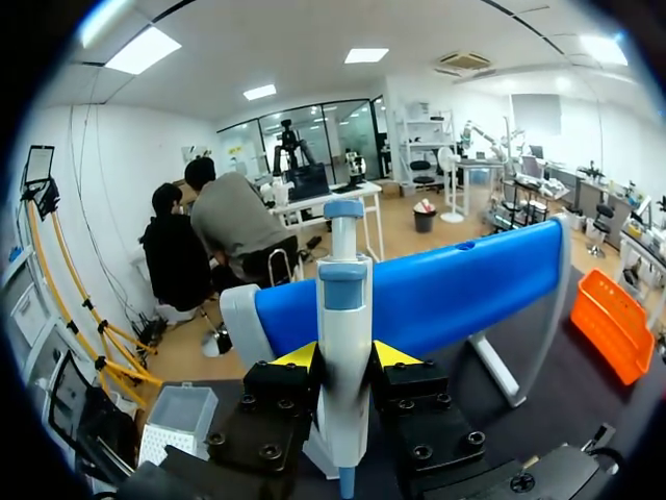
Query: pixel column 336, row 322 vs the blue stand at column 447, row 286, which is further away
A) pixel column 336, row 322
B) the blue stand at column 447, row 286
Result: B
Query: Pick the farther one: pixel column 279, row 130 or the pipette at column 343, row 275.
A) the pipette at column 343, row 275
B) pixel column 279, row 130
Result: B
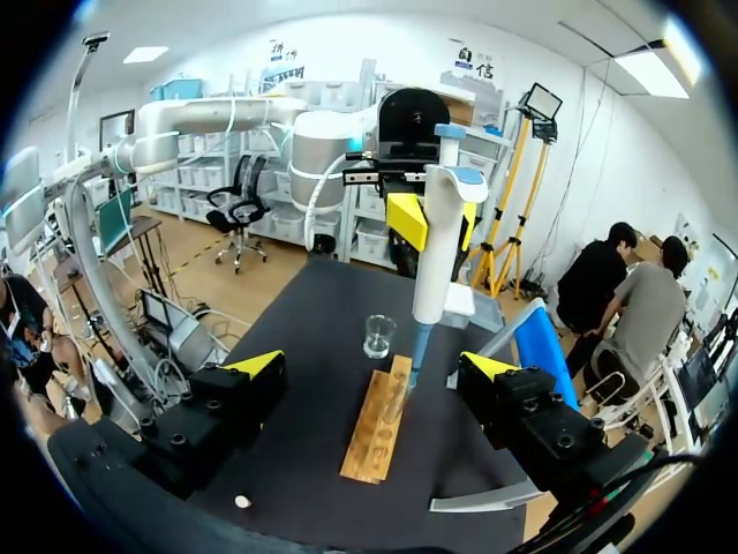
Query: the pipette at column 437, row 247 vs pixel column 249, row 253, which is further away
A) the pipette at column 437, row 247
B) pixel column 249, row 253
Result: B
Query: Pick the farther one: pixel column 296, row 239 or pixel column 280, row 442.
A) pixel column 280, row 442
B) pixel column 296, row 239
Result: B
